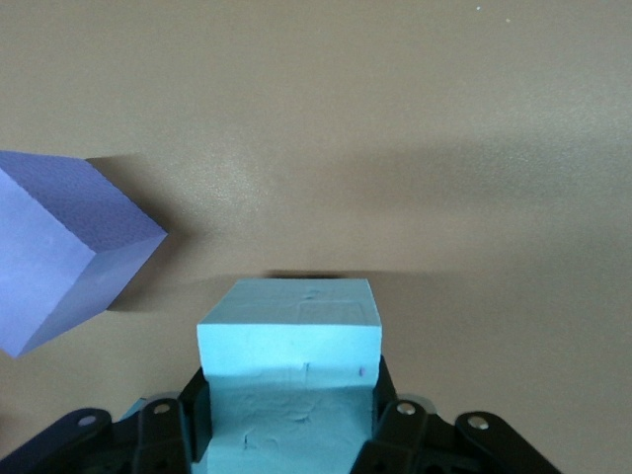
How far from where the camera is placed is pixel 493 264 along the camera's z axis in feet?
0.632

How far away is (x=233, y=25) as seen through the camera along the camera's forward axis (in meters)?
0.185

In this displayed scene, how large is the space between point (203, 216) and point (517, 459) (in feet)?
0.550

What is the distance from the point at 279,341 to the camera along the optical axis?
0.127 m

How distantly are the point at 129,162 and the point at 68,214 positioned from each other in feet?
0.182

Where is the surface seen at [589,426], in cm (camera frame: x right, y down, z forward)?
(14.3, 9.8, 20.2)

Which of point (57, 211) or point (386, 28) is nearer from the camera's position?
point (57, 211)

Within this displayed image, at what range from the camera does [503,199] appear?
7.39 inches

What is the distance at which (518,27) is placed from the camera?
0.576ft

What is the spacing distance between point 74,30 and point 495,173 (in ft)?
0.728

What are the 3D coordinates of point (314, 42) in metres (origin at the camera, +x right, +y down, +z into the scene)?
(-0.002, -0.096, 0.184)

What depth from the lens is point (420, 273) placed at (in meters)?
0.196

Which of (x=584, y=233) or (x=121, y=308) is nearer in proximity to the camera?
(x=584, y=233)

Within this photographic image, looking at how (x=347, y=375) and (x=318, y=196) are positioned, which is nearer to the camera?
(x=347, y=375)

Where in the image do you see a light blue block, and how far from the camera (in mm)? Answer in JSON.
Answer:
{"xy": [288, 341], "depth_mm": 127}

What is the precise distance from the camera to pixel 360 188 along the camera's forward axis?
7.57 inches

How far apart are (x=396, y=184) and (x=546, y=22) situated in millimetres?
99

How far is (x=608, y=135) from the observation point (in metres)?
0.180
